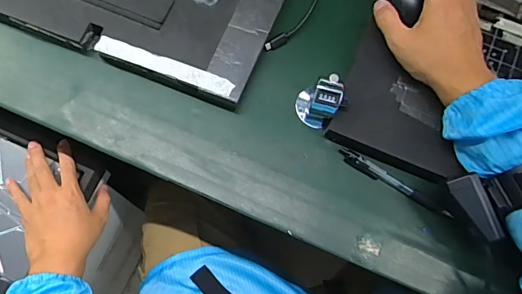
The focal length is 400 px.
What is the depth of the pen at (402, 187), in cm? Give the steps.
Edge pixels: (338, 149), (451, 217)
Physical span parallel to the image plane ~ 15.0 cm
Span in the image = sqrt((451 - 338)**2 + (217 - 149)**2) = 132 px
Depth = focal length * physical span / span in the image = 400 * 15.0 / 132 = 45.5 cm
